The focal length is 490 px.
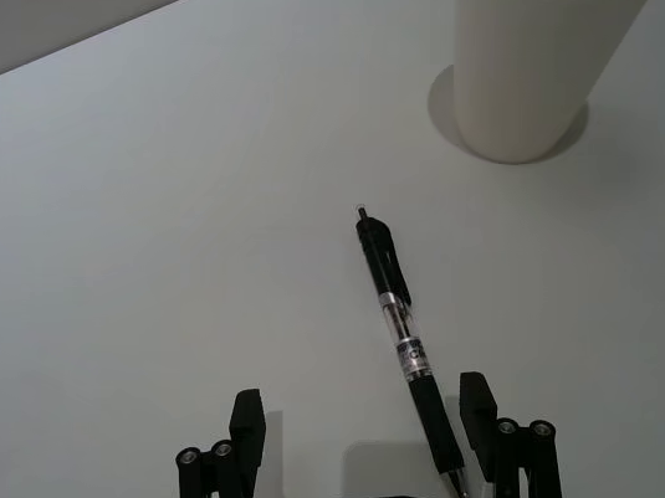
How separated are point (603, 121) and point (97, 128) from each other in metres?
0.306

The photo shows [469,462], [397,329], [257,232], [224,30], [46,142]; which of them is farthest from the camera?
[224,30]

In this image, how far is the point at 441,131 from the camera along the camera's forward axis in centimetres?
28.4

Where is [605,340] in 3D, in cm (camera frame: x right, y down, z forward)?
(12.3, 4.1, 21.7)

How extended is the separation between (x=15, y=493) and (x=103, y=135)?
0.644ft

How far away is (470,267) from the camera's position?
24.0 centimetres

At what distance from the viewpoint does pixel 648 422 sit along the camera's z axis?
20.0 centimetres

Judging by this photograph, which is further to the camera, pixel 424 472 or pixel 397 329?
pixel 397 329

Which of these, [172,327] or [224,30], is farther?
[224,30]

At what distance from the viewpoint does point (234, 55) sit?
331mm

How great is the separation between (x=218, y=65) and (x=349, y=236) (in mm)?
162

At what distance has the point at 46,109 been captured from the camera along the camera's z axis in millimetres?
317

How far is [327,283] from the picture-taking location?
0.242 meters

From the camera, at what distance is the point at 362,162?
277mm

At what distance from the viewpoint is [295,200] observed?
26.8 centimetres

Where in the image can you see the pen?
(399, 330)

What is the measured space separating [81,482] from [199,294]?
0.302 feet

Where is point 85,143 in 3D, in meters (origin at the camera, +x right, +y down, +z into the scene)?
(-0.151, -0.065, 0.300)
